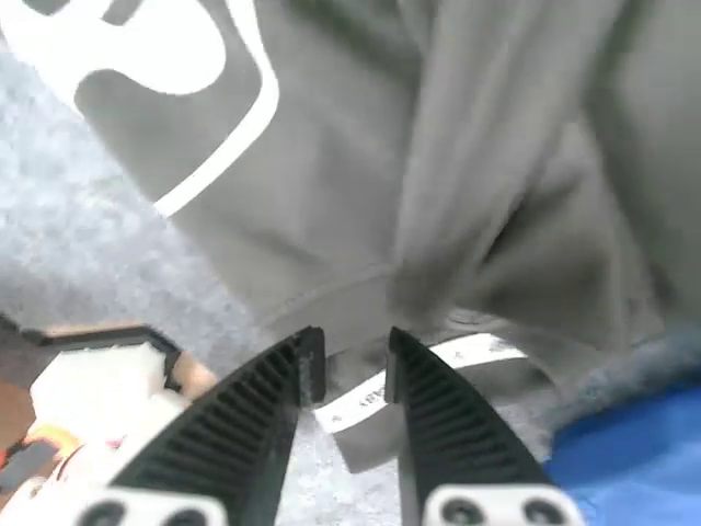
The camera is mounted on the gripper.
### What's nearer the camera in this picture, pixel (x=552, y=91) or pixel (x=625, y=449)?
pixel (x=552, y=91)

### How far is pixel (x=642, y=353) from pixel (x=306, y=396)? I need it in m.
about 0.124 meters

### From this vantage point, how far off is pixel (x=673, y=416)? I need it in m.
about 0.154 meters

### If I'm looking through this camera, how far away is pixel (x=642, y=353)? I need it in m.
about 0.174 meters

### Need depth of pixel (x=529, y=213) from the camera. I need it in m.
about 0.145 meters

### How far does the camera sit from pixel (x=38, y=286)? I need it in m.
about 0.194 meters

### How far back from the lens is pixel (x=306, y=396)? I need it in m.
about 0.123 meters

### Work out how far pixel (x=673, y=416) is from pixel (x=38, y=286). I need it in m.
about 0.227 meters

